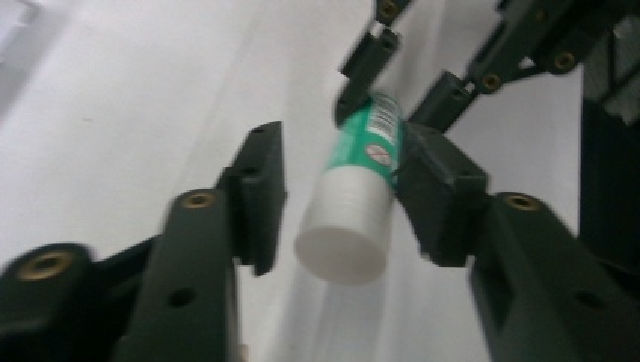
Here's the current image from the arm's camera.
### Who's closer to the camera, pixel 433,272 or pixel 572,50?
pixel 572,50

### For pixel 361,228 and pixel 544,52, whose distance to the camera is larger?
pixel 544,52

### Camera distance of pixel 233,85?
181 millimeters

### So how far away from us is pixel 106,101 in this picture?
173 millimeters

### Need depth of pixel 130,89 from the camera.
176 millimeters

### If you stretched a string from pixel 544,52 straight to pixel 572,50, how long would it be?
8 millimeters

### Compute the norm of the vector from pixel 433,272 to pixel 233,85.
143 millimeters

